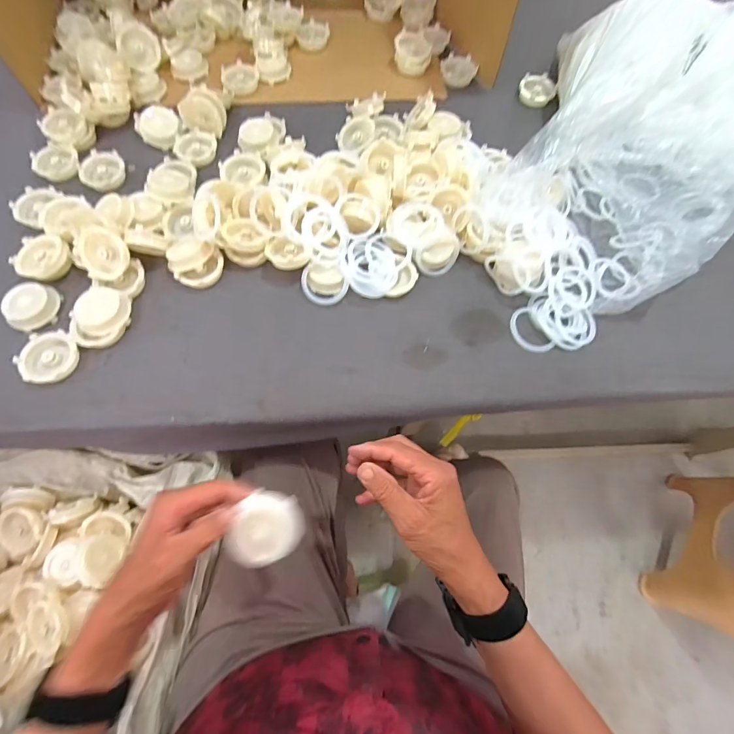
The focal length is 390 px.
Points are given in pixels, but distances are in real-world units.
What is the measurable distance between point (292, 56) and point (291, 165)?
11.84 inches

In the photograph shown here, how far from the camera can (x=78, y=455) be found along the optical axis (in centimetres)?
51.9

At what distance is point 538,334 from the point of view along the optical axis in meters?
0.473

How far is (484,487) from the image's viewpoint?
571 millimetres

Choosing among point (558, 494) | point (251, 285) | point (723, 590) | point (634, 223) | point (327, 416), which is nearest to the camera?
point (327, 416)

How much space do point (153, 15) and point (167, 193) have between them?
428 millimetres

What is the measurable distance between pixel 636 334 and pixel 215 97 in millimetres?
649

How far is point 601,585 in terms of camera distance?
3.385ft

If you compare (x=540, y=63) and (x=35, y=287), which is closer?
(x=35, y=287)

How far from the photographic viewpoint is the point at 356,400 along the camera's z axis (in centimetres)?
44.0

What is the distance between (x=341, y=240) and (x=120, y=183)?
33.5 centimetres

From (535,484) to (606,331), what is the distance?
2.435ft

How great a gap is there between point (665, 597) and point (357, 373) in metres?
1.084

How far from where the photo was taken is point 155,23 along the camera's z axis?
67.0 cm

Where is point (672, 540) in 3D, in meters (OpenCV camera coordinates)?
(0.818, 0.464, 1.045)

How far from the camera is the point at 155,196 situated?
49.9 centimetres

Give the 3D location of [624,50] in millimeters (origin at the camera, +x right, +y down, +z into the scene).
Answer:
(327, -401, 496)

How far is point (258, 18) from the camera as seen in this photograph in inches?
24.75

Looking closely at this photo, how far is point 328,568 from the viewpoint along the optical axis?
503 millimetres

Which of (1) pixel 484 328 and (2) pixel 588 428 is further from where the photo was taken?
(2) pixel 588 428

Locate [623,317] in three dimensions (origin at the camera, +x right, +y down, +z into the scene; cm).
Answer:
(31.9, -6.2, 48.7)

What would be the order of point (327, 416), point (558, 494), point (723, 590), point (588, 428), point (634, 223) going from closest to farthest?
point (327, 416)
point (634, 223)
point (723, 590)
point (558, 494)
point (588, 428)

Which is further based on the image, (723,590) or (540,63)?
(723,590)
